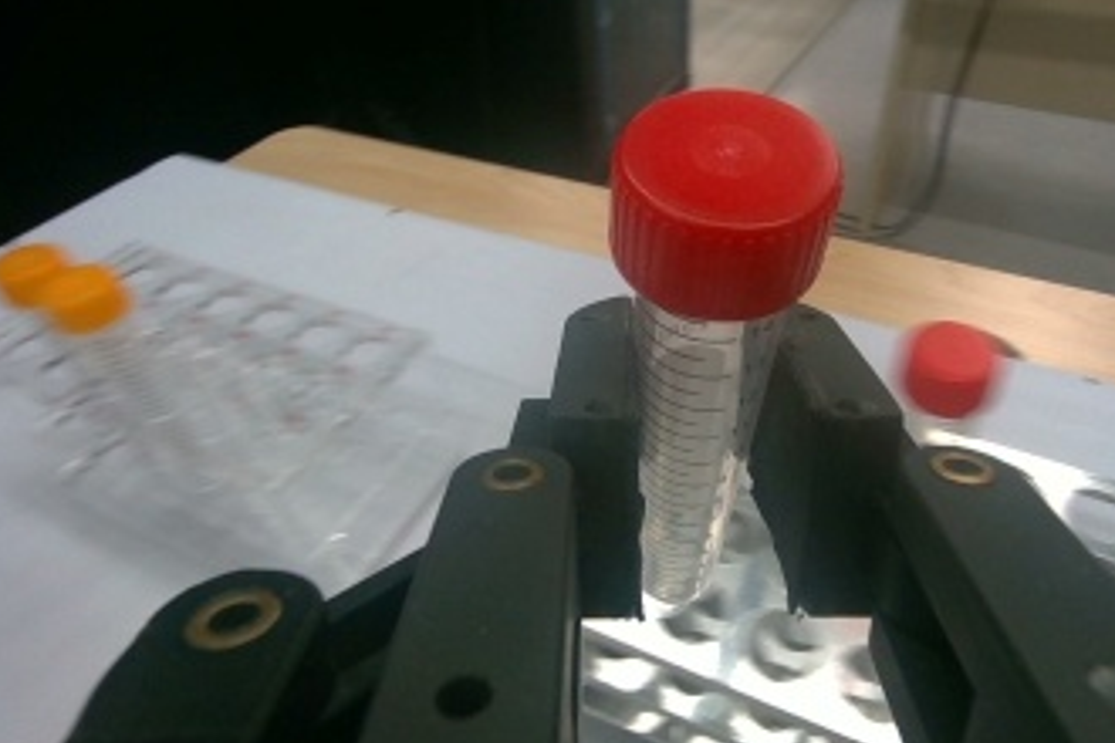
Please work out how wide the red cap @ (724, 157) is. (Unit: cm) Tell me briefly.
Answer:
Edge to edge, the red cap @ (724, 157) spans 1.9 centimeters.
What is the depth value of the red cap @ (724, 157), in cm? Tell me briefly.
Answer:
From the viewpoint of this photo, the red cap @ (724, 157) is 6.1 centimeters away.
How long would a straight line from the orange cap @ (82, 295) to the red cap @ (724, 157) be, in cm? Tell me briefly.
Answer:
Measured in 3D, the distance from the orange cap @ (82, 295) to the red cap @ (724, 157) is 22.2 centimeters.
